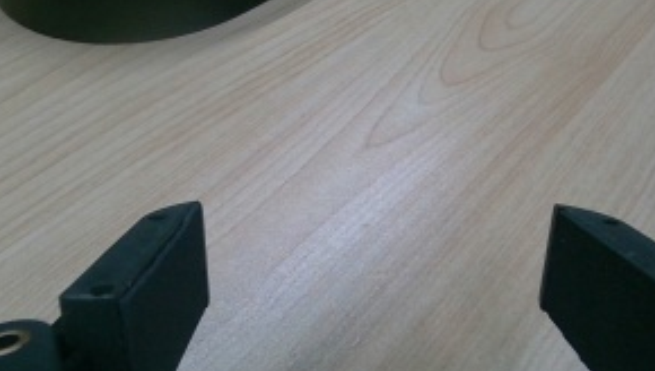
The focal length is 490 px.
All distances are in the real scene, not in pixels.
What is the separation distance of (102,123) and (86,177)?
0.03m

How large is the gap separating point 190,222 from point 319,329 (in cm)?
5.7

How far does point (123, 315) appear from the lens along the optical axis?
63mm

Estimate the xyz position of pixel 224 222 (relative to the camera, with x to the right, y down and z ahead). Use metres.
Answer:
(-0.032, 0.012, 0.152)

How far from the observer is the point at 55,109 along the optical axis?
0.603ft

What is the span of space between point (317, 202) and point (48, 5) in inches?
5.53

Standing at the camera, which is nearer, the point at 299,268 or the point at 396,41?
the point at 299,268

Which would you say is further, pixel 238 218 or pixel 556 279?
pixel 238 218

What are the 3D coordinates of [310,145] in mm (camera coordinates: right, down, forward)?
(-6, -14, 173)

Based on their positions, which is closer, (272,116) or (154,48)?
(272,116)

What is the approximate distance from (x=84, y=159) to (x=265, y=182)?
6.3cm

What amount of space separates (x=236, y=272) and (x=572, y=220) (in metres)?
0.09

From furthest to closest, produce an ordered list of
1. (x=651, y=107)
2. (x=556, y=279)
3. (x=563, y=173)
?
(x=651, y=107), (x=563, y=173), (x=556, y=279)

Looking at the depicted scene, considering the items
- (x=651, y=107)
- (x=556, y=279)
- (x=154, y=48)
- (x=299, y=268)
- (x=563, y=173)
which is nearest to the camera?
(x=556, y=279)

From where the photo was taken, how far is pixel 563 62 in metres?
0.20

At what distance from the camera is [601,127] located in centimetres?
17.9

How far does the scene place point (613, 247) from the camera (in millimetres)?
78

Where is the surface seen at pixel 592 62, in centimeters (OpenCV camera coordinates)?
(10.9, -5.1, 20.3)

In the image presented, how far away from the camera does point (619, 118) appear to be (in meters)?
0.18

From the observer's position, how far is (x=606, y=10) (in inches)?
8.91

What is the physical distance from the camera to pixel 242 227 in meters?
0.15

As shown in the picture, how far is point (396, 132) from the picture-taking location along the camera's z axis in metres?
0.18

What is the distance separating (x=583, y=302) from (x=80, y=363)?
8.0 centimetres
